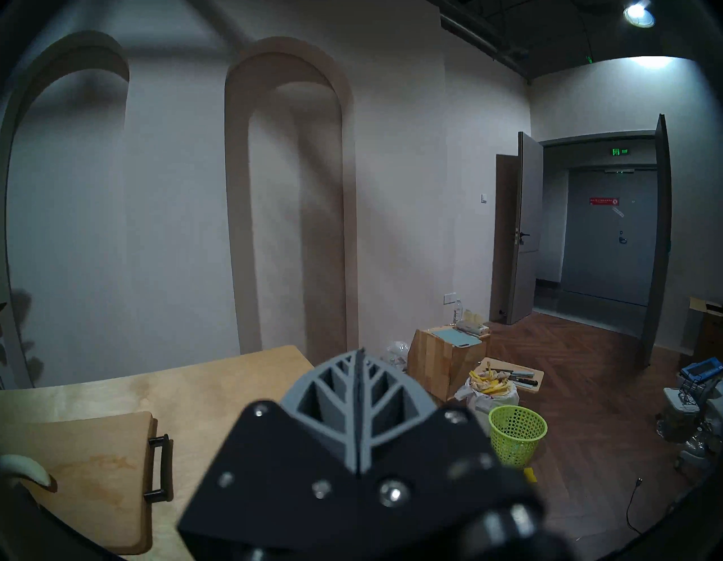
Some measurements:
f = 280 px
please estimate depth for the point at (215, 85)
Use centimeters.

About 126.5 cm.

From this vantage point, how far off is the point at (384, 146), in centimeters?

The camera is 184.0 cm from the point at (384, 146).

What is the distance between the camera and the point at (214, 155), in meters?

The camera is 1.327 m from the point at (214, 155).

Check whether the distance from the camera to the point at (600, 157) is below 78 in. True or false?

False.

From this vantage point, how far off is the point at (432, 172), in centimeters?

Approximately 209.5 cm.

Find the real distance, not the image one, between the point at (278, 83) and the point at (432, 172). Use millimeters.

Somewhere around 1262 mm.

